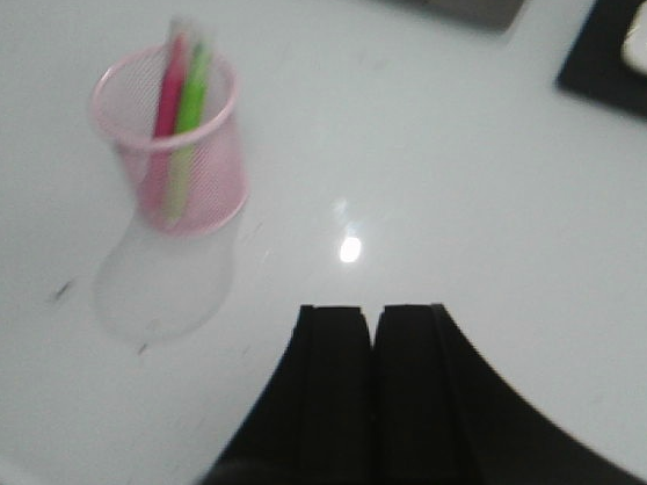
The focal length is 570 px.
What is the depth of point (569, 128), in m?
0.492
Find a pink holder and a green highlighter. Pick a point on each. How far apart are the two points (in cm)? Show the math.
Pink holder: pixel (197, 163), depth ≈ 36.1 cm
Green highlighter: pixel (195, 87), depth ≈ 37.9 cm
Offset in the image plane ≈ 5.1 cm
Depth offset = 37.9 - 36.1 = 1.8 cm
Distance = √(offset in the image plane² + depth offset²) = √(5.1² + 1.8²) = 5.4 cm
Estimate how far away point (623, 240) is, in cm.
42.2
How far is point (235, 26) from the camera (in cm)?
56.6
